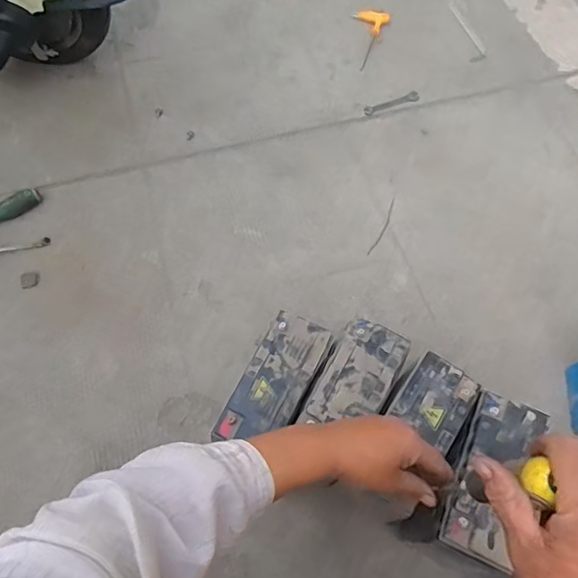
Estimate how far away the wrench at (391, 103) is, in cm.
103.4
